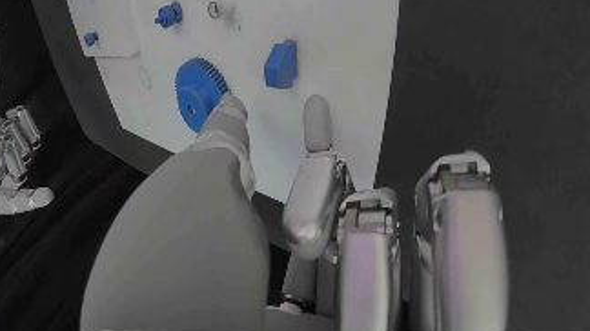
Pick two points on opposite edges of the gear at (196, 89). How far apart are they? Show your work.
True size ≈ 4.6 cm
Edge pixels: (180, 112), (213, 66)
Size in pixels = √((213 − 180)² + (112 − 66)²) = 57 px
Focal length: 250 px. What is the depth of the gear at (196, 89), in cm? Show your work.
Distance from the camera = focal length × true size ÷ size in pixels = 250 × 4.6 ÷ 57 = 20.2 cm
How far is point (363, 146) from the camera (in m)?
0.160
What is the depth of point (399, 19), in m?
0.107
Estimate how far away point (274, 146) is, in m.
0.203
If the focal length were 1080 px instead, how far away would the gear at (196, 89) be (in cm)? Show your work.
Distance from the camera = focal length × true size ÷ size in pixels = 1080 × 4.6 ÷ 57 = 87.2 cm
